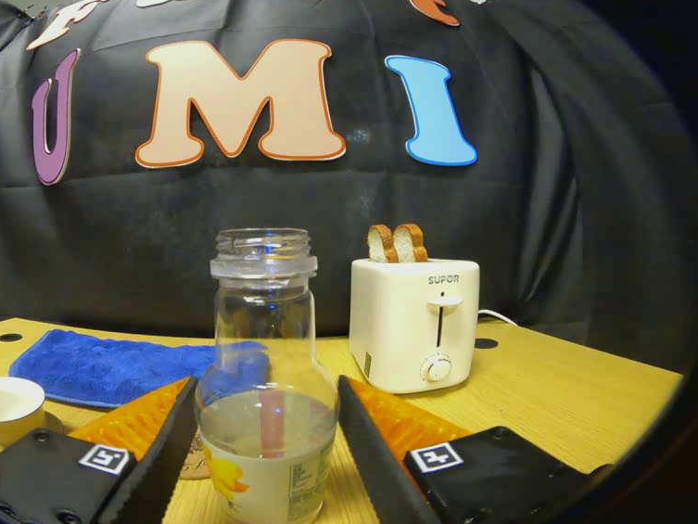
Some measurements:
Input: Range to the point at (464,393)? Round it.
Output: 13 inches.
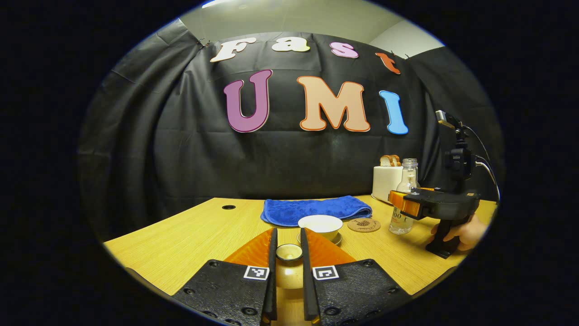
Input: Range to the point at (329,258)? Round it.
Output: 3 inches.
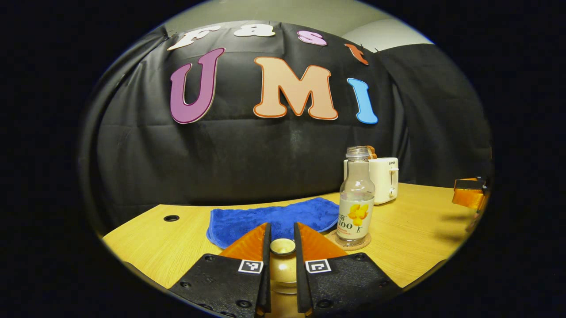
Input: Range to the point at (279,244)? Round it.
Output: 5 inches.
